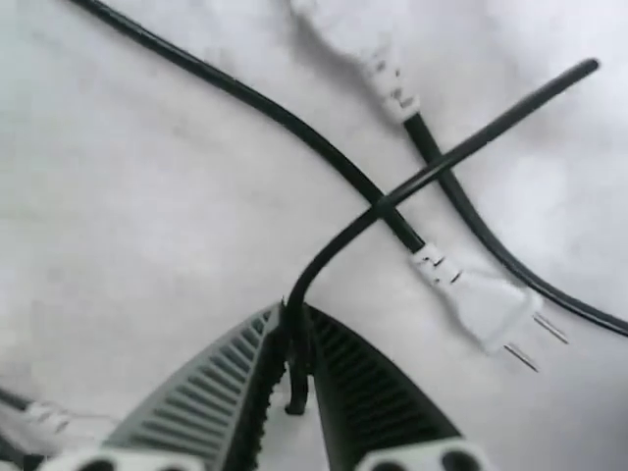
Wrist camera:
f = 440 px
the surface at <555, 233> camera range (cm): 13.7
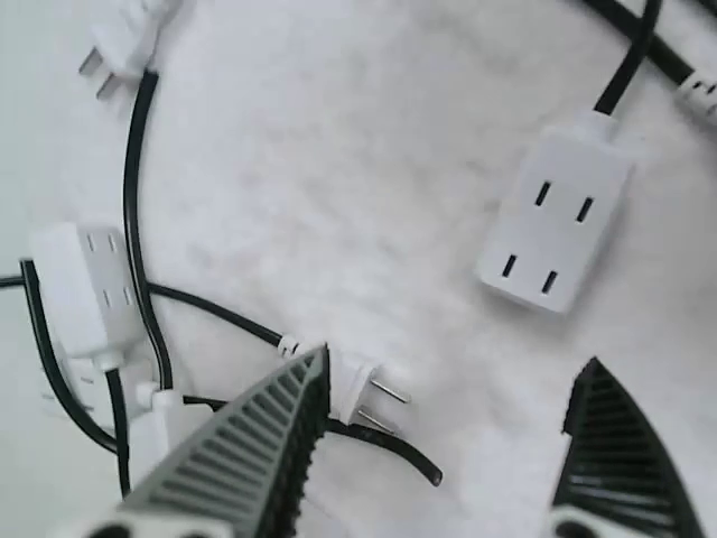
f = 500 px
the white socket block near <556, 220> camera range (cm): 14.9
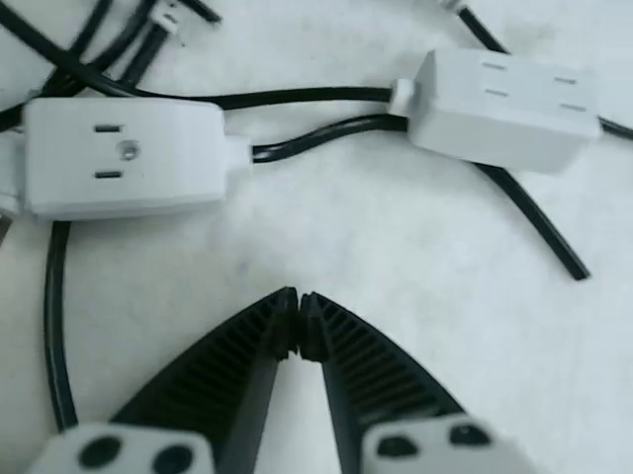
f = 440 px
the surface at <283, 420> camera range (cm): 15.0
